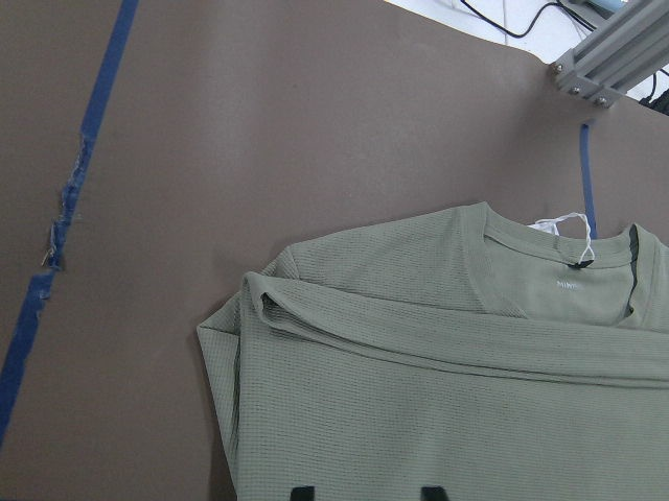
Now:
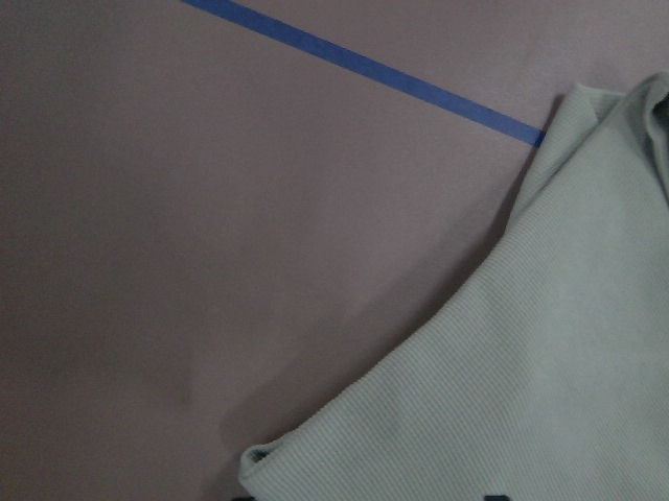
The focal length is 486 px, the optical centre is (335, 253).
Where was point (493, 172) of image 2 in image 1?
out of view
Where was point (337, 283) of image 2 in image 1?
out of view
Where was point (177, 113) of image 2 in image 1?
out of view
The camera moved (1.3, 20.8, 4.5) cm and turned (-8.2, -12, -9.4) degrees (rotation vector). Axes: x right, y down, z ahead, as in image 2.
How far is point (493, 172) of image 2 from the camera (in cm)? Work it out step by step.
Same point in image 1: out of view, so can't triangulate
Depth by eye ≈ 24.4 cm
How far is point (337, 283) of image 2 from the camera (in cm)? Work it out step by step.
Same point in image 1: out of view, so can't triangulate
Depth by eye ≈ 22.3 cm
